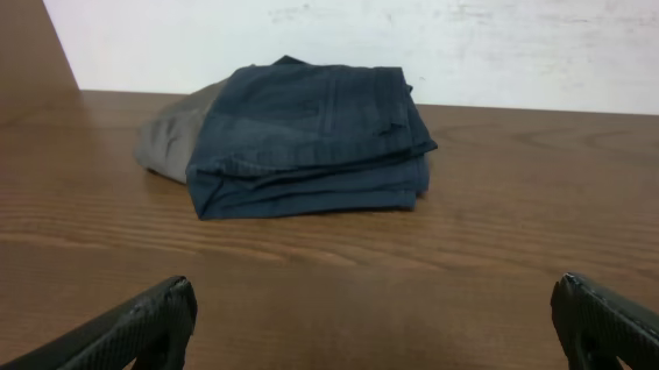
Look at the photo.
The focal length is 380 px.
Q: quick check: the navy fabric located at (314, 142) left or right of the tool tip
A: Going by the photo, left.
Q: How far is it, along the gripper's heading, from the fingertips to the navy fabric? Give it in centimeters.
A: About 28.5 centimetres along the axis.
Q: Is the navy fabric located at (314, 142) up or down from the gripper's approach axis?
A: It's down.
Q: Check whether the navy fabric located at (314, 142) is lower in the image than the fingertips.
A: No.
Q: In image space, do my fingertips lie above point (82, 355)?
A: Yes.
